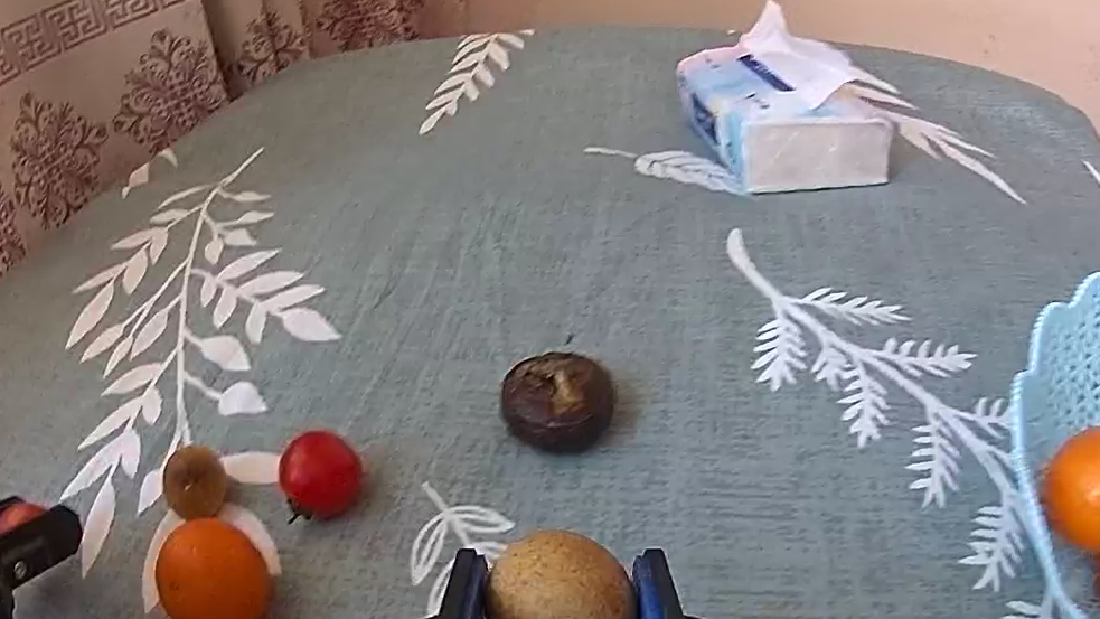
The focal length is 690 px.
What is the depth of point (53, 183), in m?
0.48
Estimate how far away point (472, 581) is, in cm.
10.9
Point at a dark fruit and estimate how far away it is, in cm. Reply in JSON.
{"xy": [558, 401], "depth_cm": 22.6}
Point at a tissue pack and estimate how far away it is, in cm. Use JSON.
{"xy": [782, 143], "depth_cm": 32.9}
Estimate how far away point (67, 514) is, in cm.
19.3
